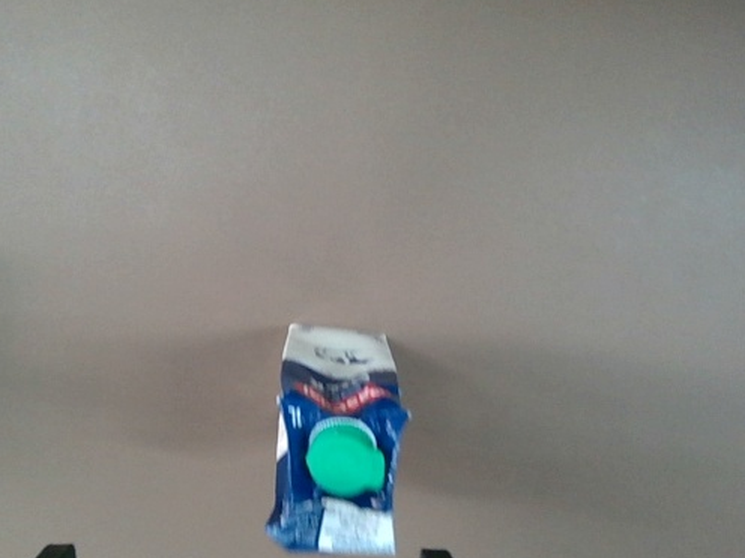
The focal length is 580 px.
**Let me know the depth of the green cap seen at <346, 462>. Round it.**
About 26 centimeters

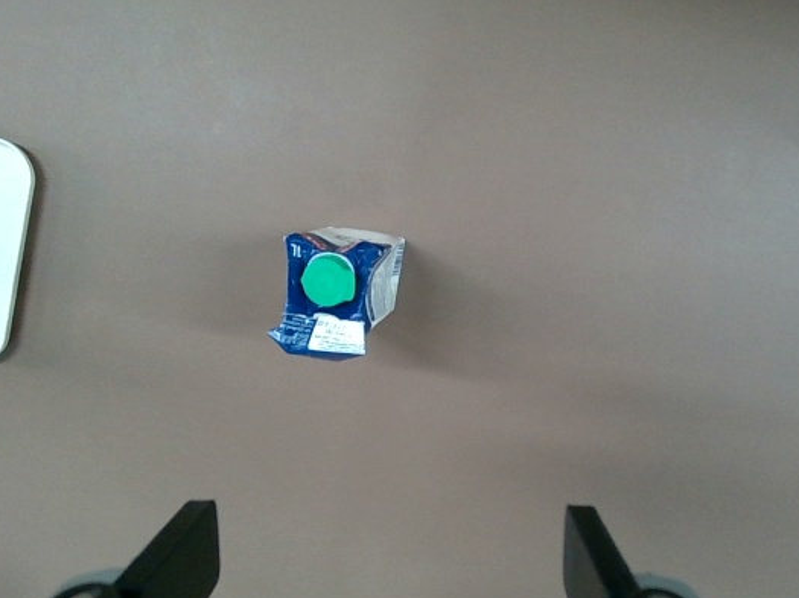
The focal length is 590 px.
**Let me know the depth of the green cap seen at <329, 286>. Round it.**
About 37 centimeters

